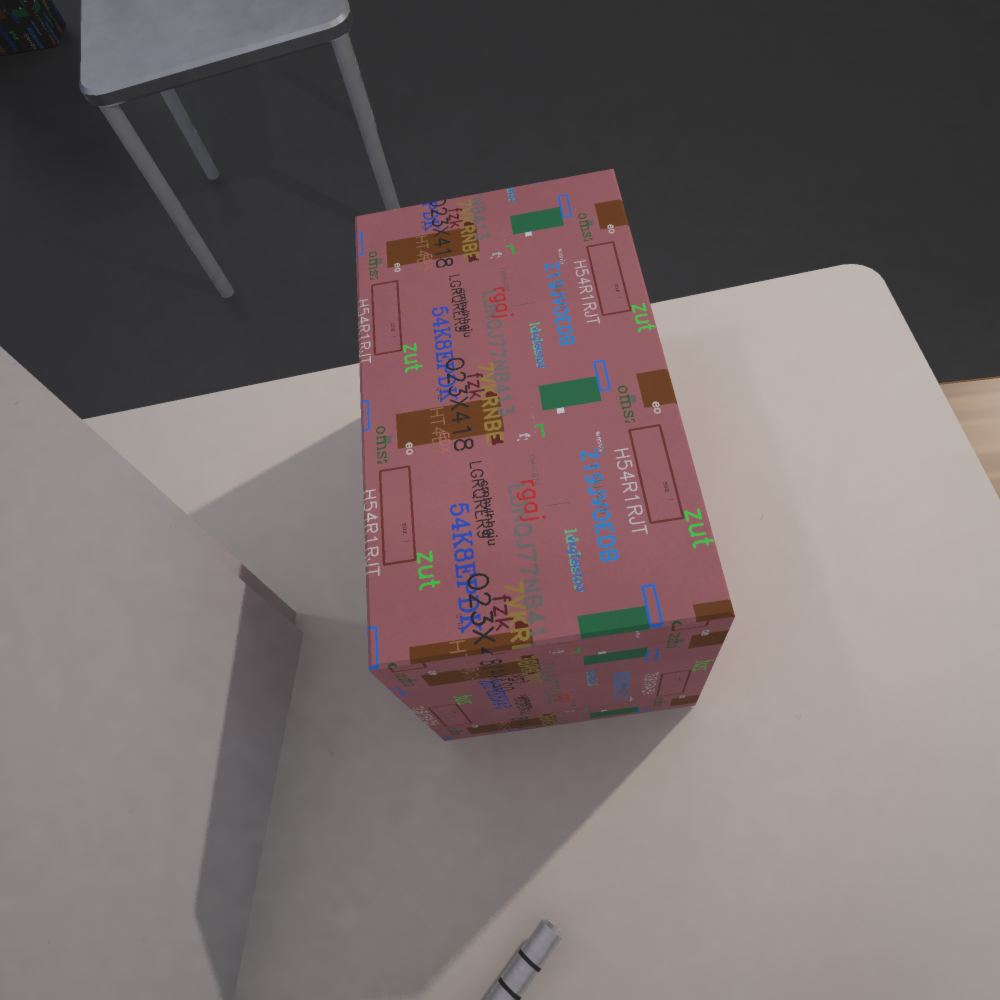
shallower of the spot at pixel (584,913) and the box seen at (526,468) = box seen at (526,468)
the spot at pixel (541,953) distance from viewpoint (cm) = 18
3D dist the spot at pixel (605,716) to the box seen at (526,468) (cm) = 8
range delta the spot at pixel (507,107) minus the spot at pixel (547,587) (cm) = 159
